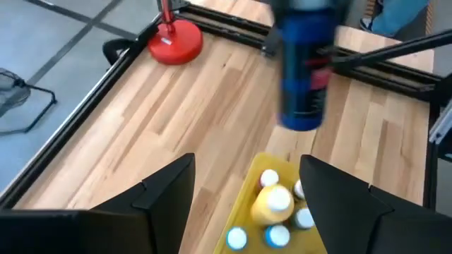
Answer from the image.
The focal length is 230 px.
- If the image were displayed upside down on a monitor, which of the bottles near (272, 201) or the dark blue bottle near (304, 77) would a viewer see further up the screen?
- the bottles
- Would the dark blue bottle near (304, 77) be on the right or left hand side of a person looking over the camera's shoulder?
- right
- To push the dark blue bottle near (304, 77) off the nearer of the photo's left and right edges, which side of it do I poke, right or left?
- left
